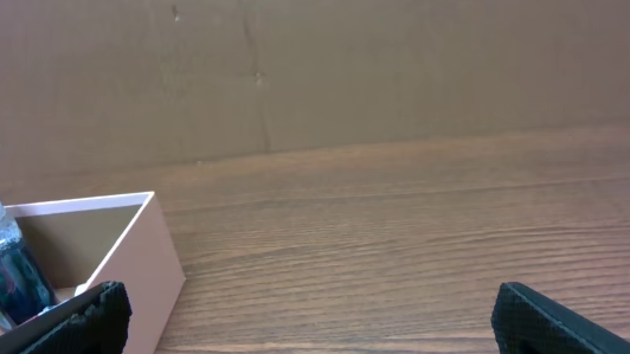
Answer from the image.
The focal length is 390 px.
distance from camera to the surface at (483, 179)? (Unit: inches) Around 19.2 inches.
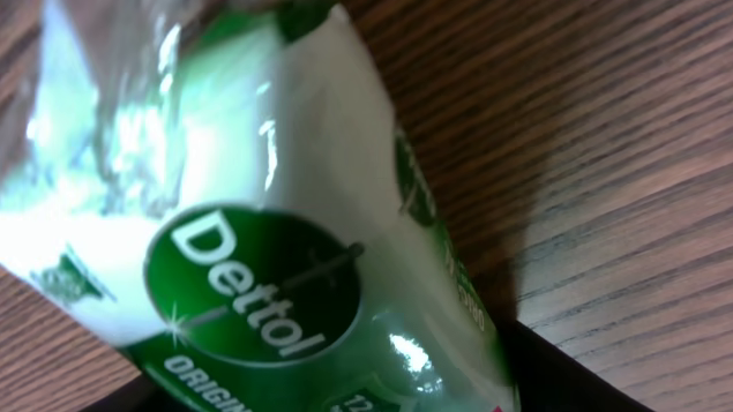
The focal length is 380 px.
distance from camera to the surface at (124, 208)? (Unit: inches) Around 1.8 inches.
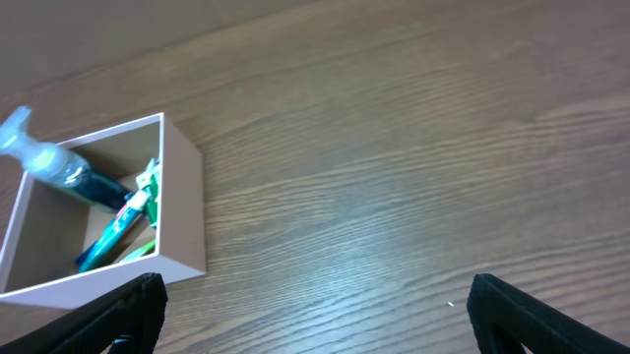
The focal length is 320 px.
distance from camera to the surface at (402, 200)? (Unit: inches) Around 15.6 inches.
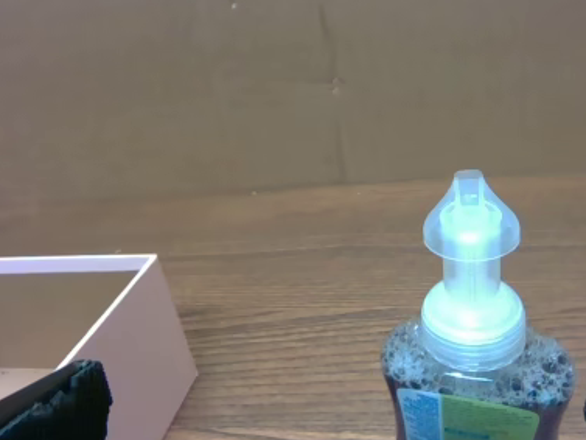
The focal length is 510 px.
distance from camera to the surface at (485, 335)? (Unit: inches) Around 7.1 inches.
